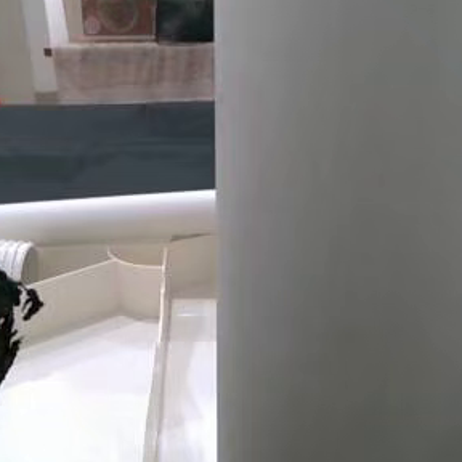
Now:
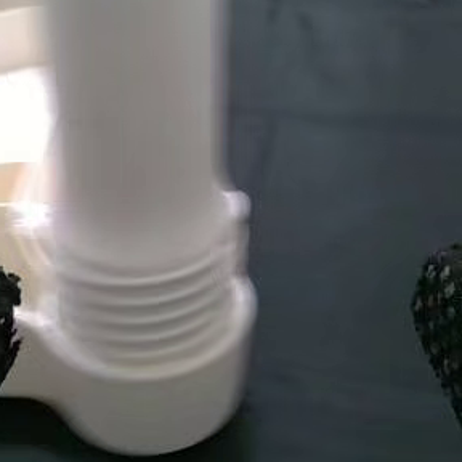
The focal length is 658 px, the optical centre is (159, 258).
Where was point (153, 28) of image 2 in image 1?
out of view
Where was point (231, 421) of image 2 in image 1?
out of view
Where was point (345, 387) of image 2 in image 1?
out of view
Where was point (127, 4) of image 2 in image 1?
out of view
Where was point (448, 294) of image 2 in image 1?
on the gripper
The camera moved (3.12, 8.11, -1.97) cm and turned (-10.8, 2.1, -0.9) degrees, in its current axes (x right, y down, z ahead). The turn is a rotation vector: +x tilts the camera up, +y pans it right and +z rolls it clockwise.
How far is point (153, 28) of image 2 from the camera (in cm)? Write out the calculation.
Same point in image 1: out of view, so can't triangulate
Depth: about 11.2 cm
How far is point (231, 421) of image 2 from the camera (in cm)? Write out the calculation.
Same point in image 1: out of view, so can't triangulate
Depth: about 19.0 cm
